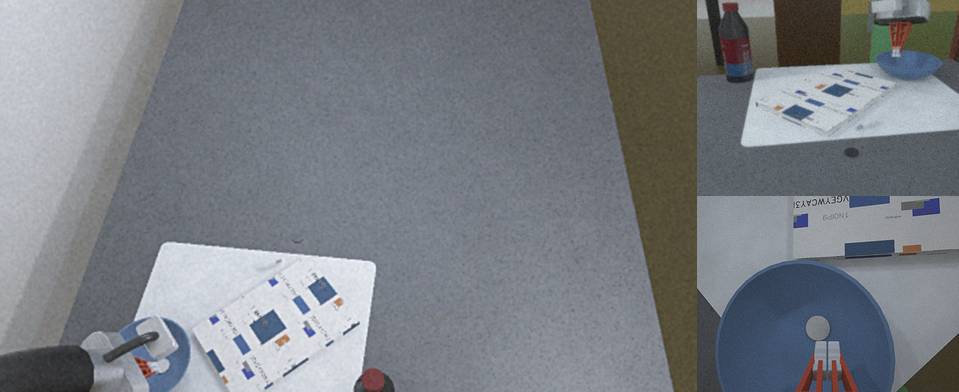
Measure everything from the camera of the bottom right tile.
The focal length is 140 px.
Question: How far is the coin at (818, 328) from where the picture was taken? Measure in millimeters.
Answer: 131 mm

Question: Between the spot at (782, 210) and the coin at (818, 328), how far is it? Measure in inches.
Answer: 5 in

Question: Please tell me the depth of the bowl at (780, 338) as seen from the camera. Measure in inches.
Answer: 5 in

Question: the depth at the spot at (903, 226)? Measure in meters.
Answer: 0.12 m

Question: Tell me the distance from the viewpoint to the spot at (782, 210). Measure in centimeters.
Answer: 15 cm

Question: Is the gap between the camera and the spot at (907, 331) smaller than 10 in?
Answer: Yes

